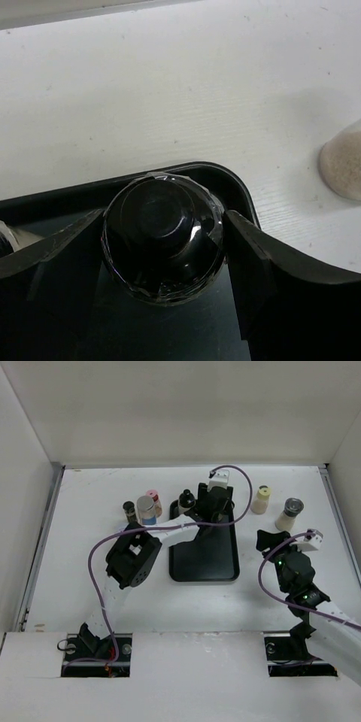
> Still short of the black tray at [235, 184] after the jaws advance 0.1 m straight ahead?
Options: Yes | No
No
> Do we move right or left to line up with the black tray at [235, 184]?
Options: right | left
right
